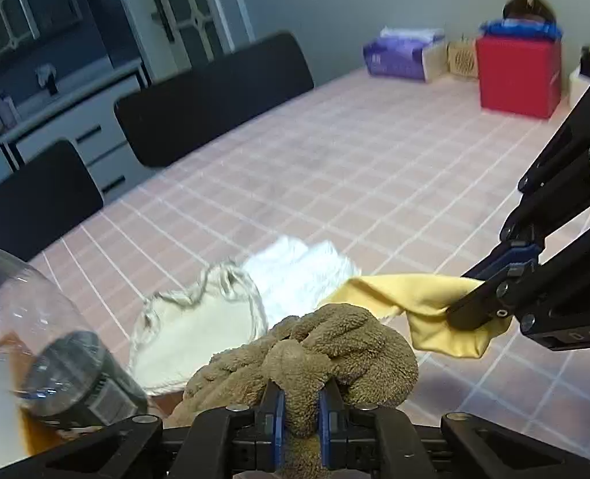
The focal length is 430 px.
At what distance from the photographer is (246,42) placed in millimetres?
1208

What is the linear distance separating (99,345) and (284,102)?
28.68 inches

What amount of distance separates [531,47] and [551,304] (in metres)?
0.506

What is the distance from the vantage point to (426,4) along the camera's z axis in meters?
0.720

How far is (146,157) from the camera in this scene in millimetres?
758

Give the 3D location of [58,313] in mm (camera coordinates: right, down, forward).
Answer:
(-117, 34, 186)

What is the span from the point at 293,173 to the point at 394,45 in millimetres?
376

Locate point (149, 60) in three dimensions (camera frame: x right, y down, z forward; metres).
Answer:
(-0.656, -0.821, 1.749)

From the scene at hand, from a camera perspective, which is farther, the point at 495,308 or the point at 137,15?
the point at 137,15

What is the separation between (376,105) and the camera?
2.237 feet

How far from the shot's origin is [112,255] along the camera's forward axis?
0.512 metres

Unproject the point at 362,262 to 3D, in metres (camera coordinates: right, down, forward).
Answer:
(0.061, 0.020, 0.386)

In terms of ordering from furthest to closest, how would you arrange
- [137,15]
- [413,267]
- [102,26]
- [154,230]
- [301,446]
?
[102,26]
[137,15]
[154,230]
[413,267]
[301,446]

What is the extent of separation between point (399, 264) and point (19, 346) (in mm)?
303

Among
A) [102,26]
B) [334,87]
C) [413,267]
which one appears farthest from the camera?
[102,26]

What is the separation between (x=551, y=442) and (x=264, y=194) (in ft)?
1.375

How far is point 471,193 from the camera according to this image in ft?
1.397

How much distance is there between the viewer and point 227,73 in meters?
0.782

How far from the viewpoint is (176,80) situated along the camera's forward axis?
2.456ft

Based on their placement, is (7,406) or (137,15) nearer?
(7,406)

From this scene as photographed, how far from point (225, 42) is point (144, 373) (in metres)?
1.180

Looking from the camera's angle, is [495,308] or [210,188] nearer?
[495,308]

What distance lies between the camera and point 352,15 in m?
0.876
